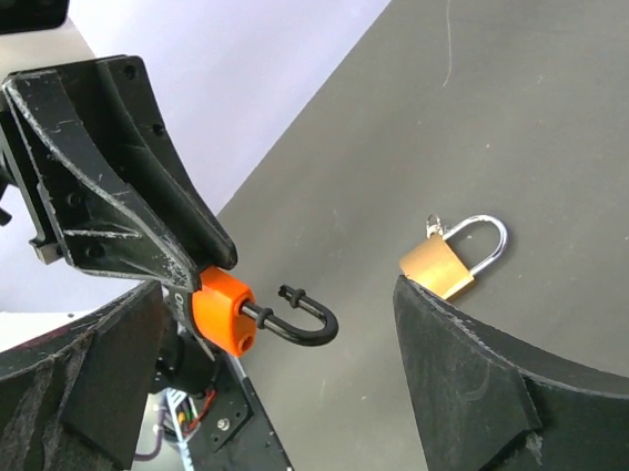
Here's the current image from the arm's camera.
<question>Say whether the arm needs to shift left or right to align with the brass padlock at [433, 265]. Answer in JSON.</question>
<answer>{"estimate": "right"}</answer>
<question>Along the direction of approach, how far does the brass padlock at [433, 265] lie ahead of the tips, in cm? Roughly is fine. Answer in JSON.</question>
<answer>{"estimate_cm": 16}</answer>
